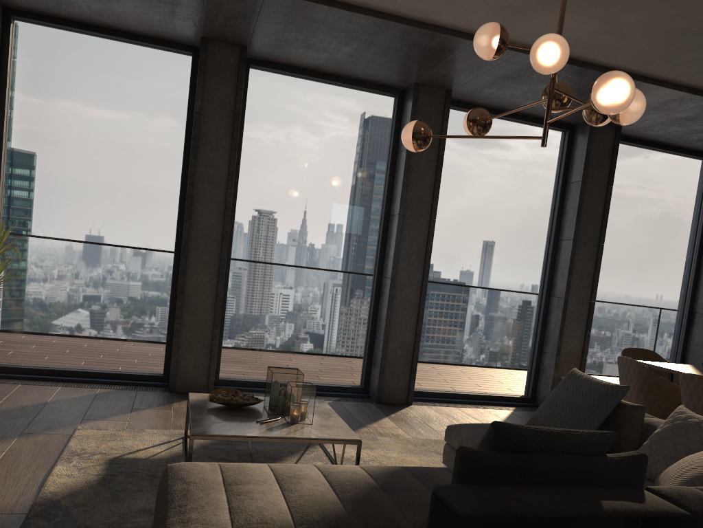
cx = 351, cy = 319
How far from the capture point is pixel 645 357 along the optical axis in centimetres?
559

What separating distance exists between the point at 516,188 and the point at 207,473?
4.89 metres

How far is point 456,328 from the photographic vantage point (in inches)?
248

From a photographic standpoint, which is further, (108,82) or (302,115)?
(302,115)

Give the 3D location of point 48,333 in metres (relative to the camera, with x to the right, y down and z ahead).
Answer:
(-2.62, 0.12, 5.24)

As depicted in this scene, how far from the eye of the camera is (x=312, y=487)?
2.39 m

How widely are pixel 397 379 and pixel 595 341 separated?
8.11 feet

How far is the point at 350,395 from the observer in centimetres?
593

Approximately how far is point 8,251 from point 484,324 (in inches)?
177

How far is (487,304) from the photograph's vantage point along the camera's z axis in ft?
20.9

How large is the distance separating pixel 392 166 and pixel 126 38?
257cm

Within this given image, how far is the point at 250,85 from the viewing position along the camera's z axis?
17.9 feet

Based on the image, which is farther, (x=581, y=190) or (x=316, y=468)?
(x=581, y=190)

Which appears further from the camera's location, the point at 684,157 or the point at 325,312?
the point at 684,157

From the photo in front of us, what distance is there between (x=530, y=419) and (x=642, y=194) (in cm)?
406

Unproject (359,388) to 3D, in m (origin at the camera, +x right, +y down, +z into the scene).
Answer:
(0.08, 0.69, 6.03)

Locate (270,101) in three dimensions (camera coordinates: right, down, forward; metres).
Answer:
(-0.74, -1.99, 5.53)

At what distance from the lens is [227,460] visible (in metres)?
3.66

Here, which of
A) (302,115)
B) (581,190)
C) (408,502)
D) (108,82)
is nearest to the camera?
(408,502)

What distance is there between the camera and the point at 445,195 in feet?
20.0

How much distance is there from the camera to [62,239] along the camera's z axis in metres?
5.19

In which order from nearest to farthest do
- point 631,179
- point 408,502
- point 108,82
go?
1. point 408,502
2. point 108,82
3. point 631,179

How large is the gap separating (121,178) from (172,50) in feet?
3.91
